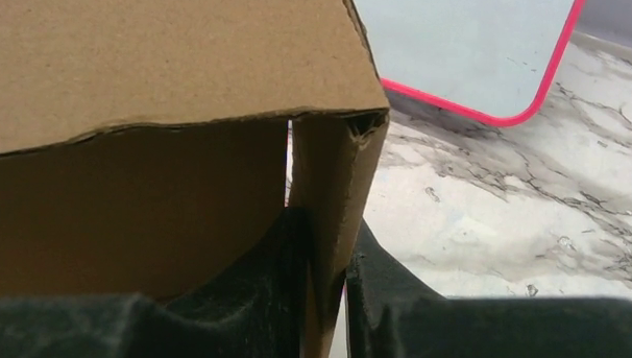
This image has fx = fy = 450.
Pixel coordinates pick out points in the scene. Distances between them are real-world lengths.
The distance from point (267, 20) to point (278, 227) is 6.5 centimetres.
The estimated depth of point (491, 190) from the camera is 28.9 centimetres.
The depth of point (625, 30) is 41.9 centimetres.
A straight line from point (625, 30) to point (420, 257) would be 35.2 centimetres long.
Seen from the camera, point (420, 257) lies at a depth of 25.4 centimetres.
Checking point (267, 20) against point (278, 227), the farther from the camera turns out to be point (278, 227).
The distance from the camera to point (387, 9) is 29.7 centimetres.
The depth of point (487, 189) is 28.8 centimetres.
